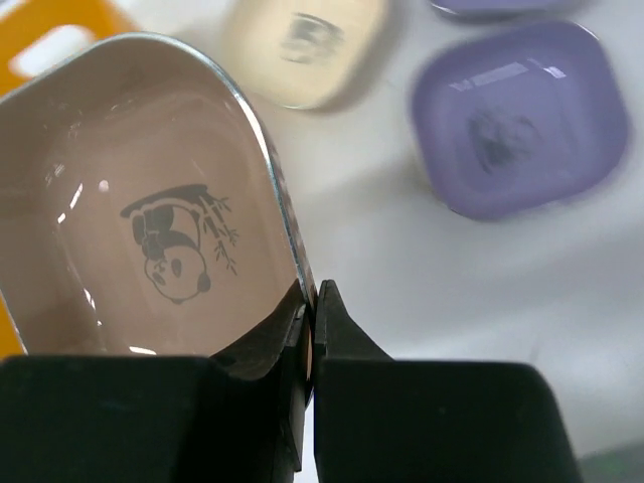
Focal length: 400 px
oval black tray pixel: can't see any oval black tray
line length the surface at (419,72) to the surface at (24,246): 30.6 centimetres
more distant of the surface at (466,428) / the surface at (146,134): the surface at (146,134)
